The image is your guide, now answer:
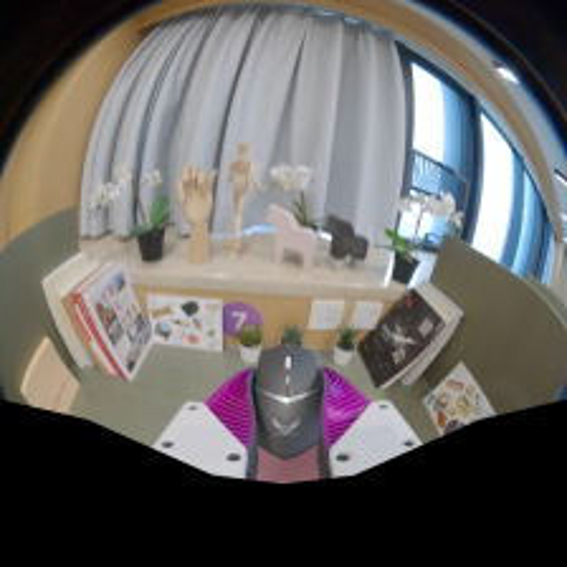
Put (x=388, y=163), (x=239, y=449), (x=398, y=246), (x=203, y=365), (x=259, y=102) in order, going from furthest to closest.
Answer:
(x=388, y=163)
(x=259, y=102)
(x=398, y=246)
(x=203, y=365)
(x=239, y=449)

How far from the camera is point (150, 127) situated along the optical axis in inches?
21.41

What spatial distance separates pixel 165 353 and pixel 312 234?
19.98 inches

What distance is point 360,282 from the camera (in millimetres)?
571

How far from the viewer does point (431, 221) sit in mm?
1133

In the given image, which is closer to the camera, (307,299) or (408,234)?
(307,299)

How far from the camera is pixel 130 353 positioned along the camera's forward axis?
42.5cm

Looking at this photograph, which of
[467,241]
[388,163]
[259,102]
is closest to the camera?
[259,102]

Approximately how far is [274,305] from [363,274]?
27.7 cm

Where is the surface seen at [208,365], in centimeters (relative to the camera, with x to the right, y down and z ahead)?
(-19.2, 21.2, 51.7)

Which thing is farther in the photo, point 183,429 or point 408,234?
point 408,234

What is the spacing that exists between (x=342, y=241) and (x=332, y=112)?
534 mm

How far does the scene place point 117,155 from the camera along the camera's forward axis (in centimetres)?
56.3

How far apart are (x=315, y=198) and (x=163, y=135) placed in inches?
26.42

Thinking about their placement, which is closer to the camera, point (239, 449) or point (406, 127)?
point (239, 449)

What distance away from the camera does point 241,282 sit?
514 millimetres

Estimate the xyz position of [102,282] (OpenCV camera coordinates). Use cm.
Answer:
(-40.0, -0.1, 36.3)

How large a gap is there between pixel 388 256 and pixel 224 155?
742mm

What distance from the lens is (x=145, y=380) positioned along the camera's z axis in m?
0.42

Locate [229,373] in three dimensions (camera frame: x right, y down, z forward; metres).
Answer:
(-0.136, 0.224, 0.506)

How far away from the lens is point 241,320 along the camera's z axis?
0.56 m

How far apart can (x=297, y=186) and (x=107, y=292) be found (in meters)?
0.56

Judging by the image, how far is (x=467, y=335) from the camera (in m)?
0.39
